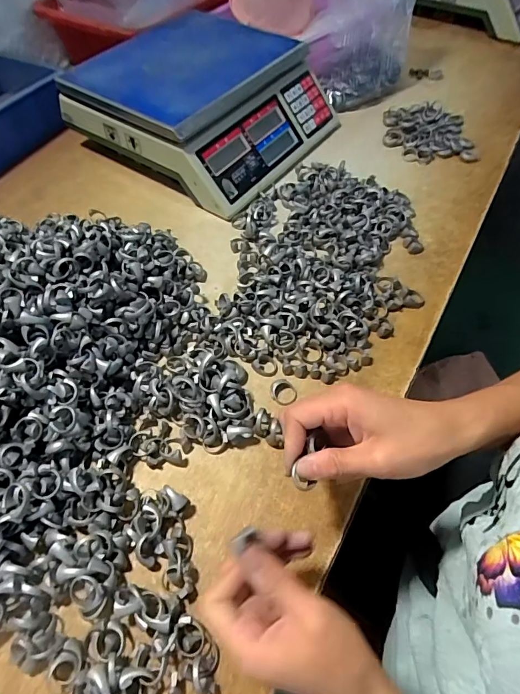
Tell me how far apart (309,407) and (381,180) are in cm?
43.1

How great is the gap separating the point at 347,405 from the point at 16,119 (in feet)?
1.99

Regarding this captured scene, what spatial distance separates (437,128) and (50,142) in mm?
582

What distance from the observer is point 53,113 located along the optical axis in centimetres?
60.4

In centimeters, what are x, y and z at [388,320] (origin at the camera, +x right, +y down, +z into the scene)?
(13.7, -2.9, 46.2)

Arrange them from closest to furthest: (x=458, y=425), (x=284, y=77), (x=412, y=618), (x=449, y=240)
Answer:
(x=458, y=425) < (x=412, y=618) < (x=449, y=240) < (x=284, y=77)

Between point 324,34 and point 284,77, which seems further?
point 324,34

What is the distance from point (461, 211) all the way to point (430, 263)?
0.368ft

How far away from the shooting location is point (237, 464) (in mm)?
374

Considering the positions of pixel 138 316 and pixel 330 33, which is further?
pixel 330 33

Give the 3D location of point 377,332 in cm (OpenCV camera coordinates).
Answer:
(12.2, -1.5, 44.7)

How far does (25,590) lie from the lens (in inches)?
11.80

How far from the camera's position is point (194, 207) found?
56.7 centimetres

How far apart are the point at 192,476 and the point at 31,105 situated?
1.819ft

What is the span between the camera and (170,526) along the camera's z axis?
1.126 ft

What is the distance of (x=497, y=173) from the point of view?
2.029ft

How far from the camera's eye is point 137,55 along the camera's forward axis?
55.5 centimetres

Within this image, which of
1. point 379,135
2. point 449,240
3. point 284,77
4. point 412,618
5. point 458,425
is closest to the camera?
point 458,425

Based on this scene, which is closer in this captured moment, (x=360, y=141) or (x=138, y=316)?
(x=138, y=316)

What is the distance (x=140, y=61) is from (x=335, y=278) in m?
0.39

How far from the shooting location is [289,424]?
0.28 m

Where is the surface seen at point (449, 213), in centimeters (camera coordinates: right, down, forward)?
(24.5, -17.3, 56.0)

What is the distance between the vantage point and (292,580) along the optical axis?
0.816 feet
